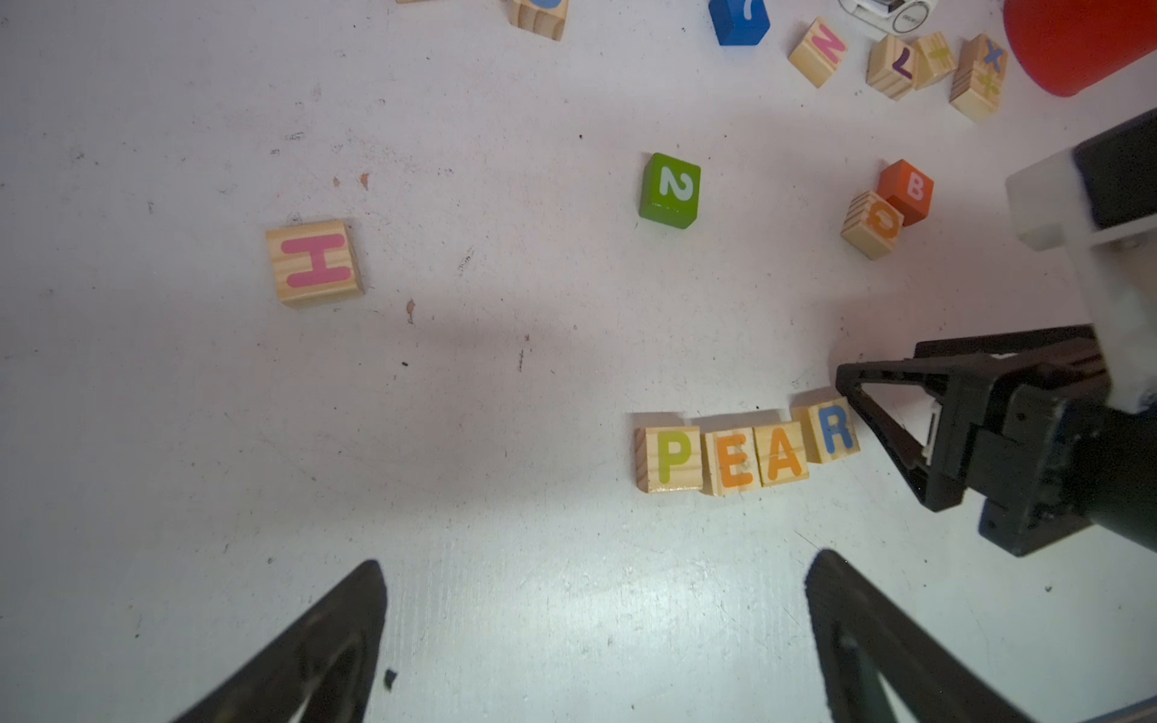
(1) Let's figure out how wide the green painted cube is.
Solution: Close to 32 millimeters.
(2) Estimate the distance from the camera to the green painted cube.
Solution: I'd estimate 220 millimeters.
(3) Say how far the block @ [311, 252] is from the green painted cube @ [669, 204].
Solution: I get 174 millimeters.
(4) What is the depth value of the block @ [311, 252]?
Solution: 171 millimeters or so.
